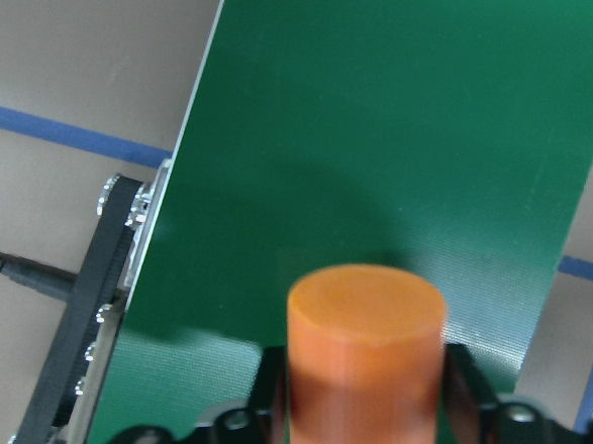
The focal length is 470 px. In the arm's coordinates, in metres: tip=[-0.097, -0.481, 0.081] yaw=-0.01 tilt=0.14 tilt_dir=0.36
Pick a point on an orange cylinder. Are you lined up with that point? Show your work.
Orange cylinder: pixel (367, 350)
Going straight down, the gripper lands at: (362, 371)
Error right in the picture ≈ -0.004 m
Error up in the picture ≈ 0.019 m
Picture right, in the arm's axes = (cos(yaw), sin(yaw)) = (cos(-0.01), sin(-0.01)) = (1.000, -0.010)
Picture up, in the arm's axes = (-sin(yaw), cos(yaw)) = (0.010, 1.000)
Move = error right * picture right + error up * picture up = -0.004 * (1.000, -0.010) + 0.019 * (0.010, 1.000) = (-0.004, 0.019) m
Goal = tip + move = (-0.097, -0.481) + (-0.004, 0.019) = (-0.101, -0.462) m
Length of the move = sqrt((-0.004)^2 + 0.019^2) = 0.019 m
Lined up (within 0.02 m)? 0.019 < 0.02, so yes
